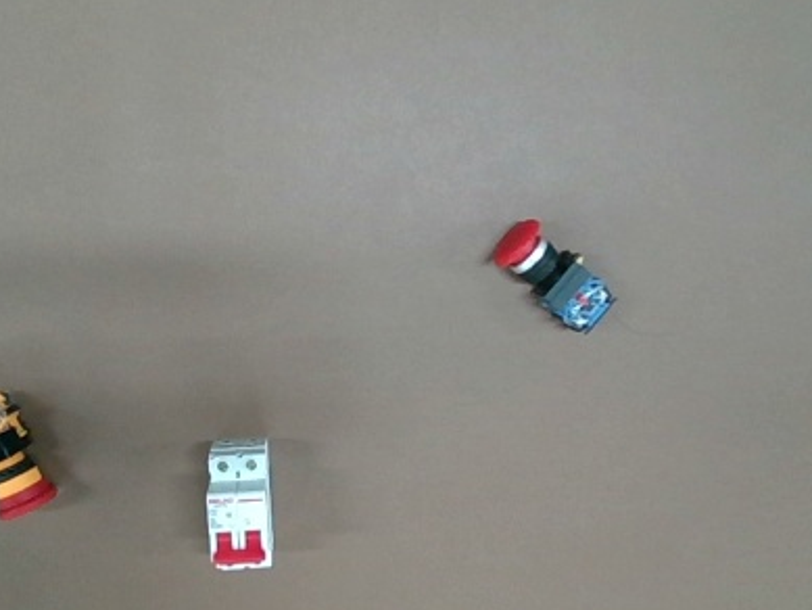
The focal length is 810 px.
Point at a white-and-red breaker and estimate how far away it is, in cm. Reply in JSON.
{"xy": [241, 506], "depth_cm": 48.6}
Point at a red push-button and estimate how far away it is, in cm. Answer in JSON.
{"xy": [547, 272], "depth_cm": 51.8}
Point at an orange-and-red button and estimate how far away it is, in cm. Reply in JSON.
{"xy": [3, 454], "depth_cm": 49.7}
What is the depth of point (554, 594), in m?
0.595
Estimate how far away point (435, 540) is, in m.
0.575
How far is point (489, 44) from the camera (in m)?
0.514
